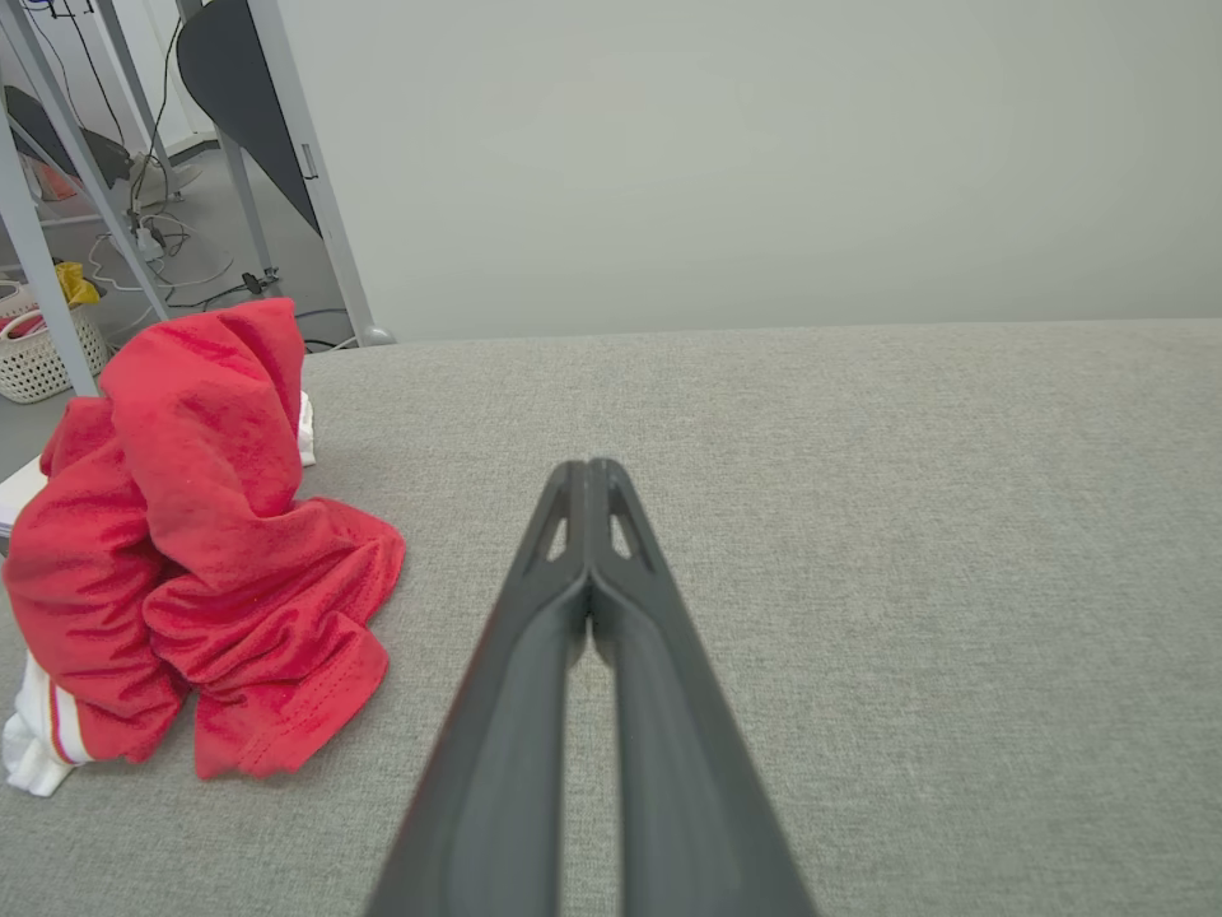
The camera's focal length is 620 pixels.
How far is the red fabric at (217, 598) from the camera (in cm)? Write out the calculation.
Real span ≈ 16.0 cm
Edge pixels: (108, 365), (296, 767)
Apparent span = √((296 - 108)² + (767 - 365)²) = 444 px
Distance from the camera = focal length × real span / apparent span = 620 × 16.0 / 444 = 22.3 cm
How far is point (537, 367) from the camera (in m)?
0.429
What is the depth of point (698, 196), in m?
0.608
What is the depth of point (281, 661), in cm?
22.4
